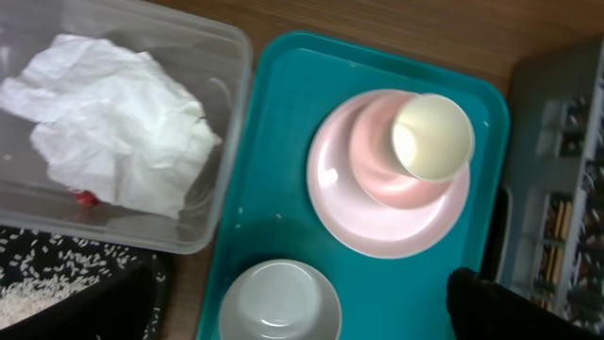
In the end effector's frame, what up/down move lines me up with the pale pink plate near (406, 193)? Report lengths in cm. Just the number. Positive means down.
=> 10.0
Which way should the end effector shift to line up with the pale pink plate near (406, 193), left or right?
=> right
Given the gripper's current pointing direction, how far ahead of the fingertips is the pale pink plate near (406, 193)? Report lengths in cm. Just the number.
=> 22.5
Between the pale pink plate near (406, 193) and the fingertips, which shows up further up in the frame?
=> the pale pink plate near (406, 193)
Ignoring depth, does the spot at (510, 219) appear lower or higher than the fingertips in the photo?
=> higher
